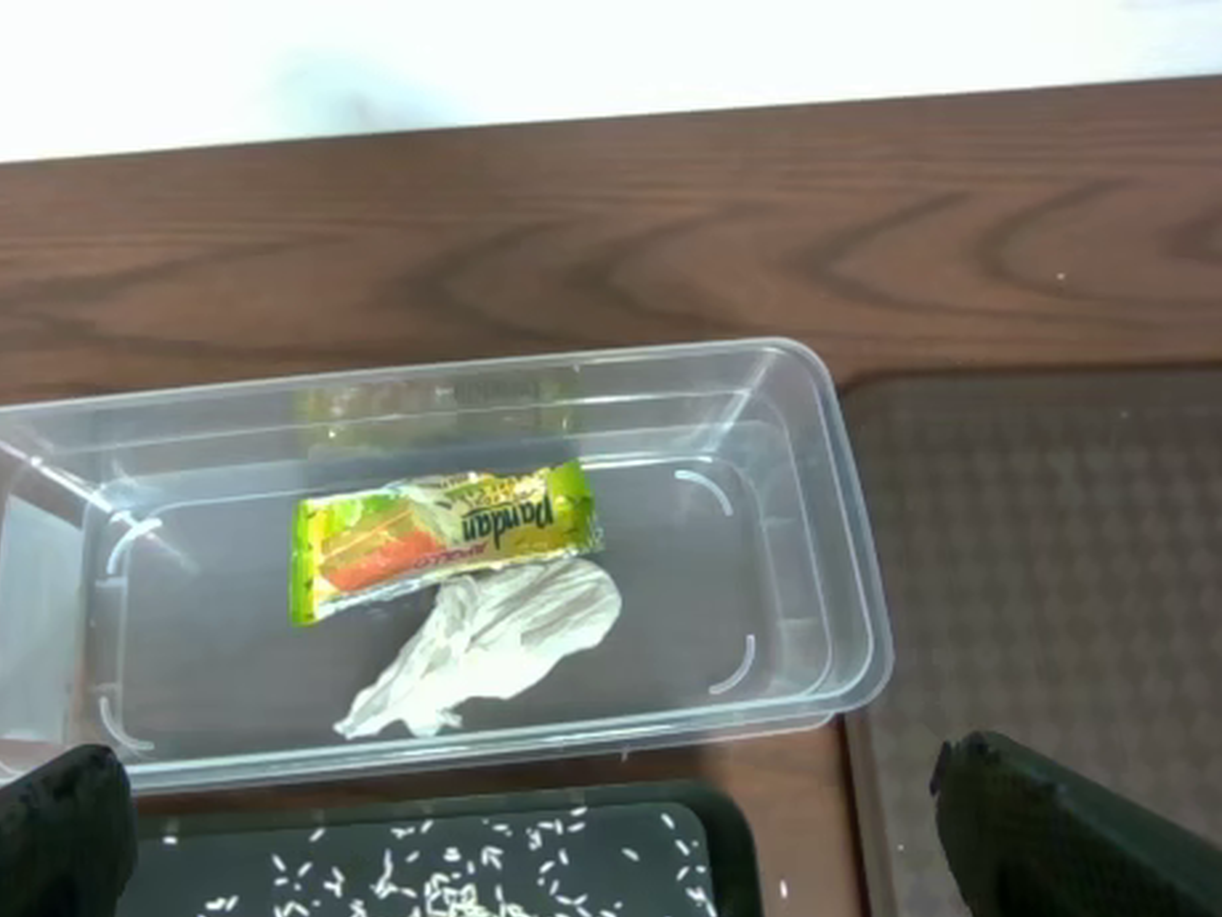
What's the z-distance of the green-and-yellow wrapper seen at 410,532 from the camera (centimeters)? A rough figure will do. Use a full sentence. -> From the viewpoint of this photo, the green-and-yellow wrapper seen at 410,532 is 37 centimeters away.
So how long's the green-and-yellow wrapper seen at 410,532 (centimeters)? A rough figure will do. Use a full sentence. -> The length of the green-and-yellow wrapper seen at 410,532 is about 13 centimeters.
